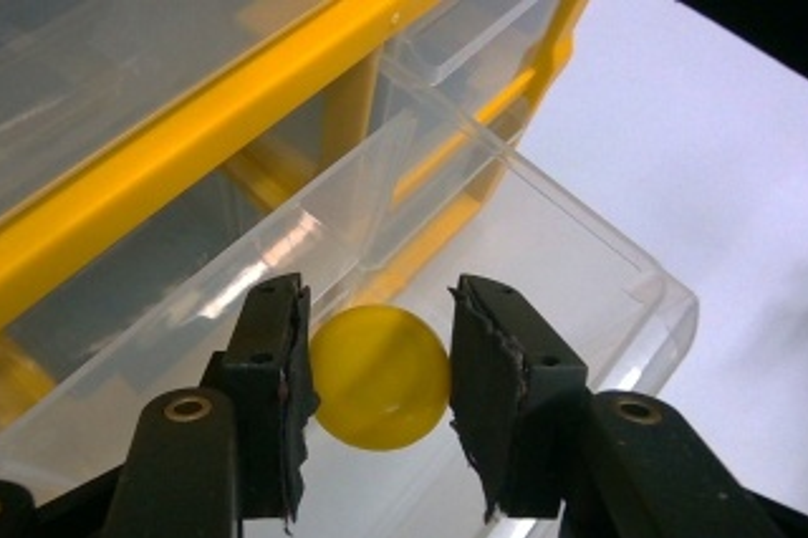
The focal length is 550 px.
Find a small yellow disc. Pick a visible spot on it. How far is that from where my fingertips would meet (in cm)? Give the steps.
Where the fingertips would meet: pixel (375, 340), depth ~ 11.4 cm
Small yellow disc: pixel (377, 357), depth ~ 8.9 cm
Forward = object depth - fingertip depth = 8.9 - 11.4 = -2.5 cm
Right of the fingertips ~ -0.2 cm
Down from the fingertips ~ 0.1 cm
Total distance = sqrt(forward**2 + right**2 + down**2) = sqrt((-2.5)**2 + (-0.2)**2 + 0.1**2) = 2.5 cm
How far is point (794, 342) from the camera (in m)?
0.33
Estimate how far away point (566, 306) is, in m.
0.13
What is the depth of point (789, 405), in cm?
31.1
